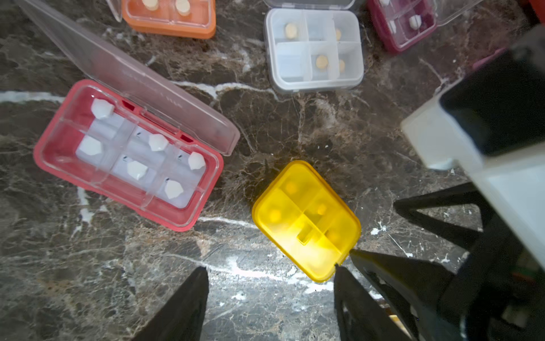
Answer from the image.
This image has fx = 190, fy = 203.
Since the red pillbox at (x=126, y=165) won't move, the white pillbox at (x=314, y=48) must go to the left in the image to meet it.
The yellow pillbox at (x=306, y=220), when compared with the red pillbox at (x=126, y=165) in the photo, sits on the right.
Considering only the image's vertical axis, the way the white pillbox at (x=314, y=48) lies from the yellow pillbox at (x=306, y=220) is up.
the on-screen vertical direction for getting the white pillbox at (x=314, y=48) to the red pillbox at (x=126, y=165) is down
